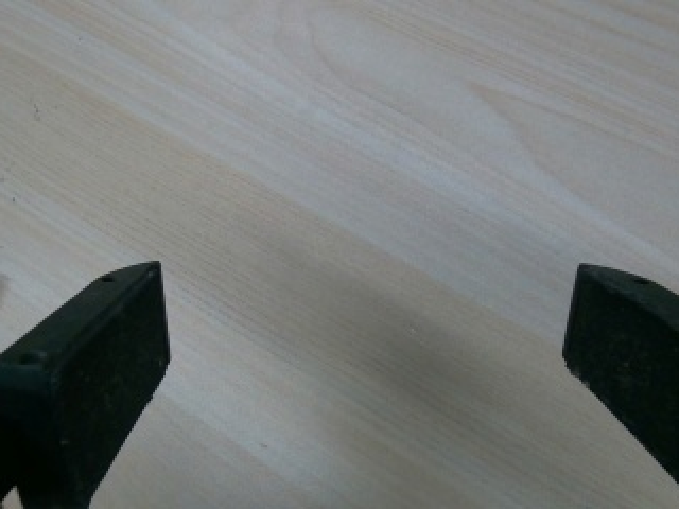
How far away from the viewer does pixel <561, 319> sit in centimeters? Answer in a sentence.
Its depth is about 15.3 cm.
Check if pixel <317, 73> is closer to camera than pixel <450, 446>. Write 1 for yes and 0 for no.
0
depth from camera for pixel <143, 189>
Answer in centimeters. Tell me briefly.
Looks like 17.1 cm.
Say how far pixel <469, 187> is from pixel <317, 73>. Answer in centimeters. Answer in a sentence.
The distance is about 7.2 cm.
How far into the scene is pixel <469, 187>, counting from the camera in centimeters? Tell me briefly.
Maybe 16.3 cm.
